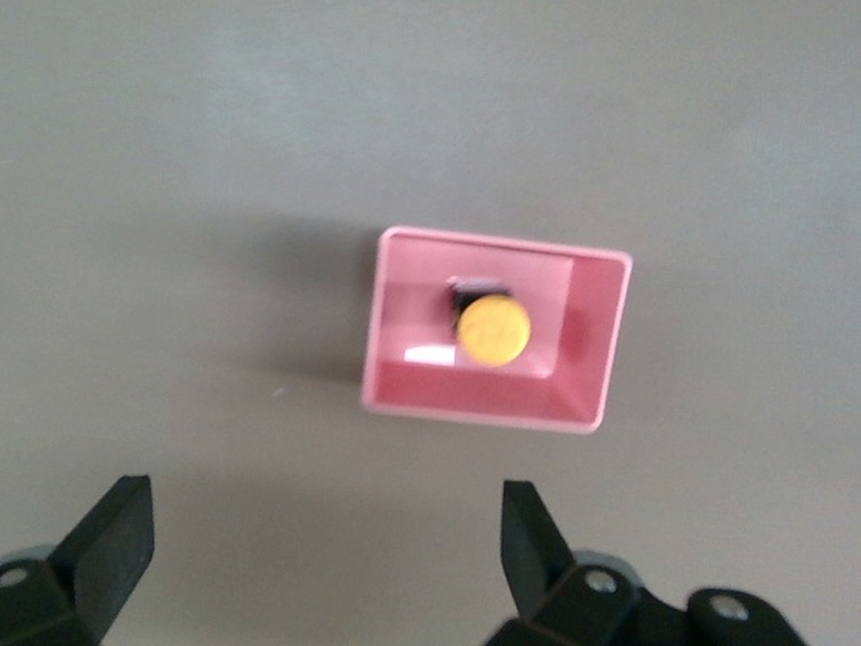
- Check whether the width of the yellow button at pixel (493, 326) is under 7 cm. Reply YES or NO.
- YES.
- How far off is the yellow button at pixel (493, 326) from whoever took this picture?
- 33.3 cm.
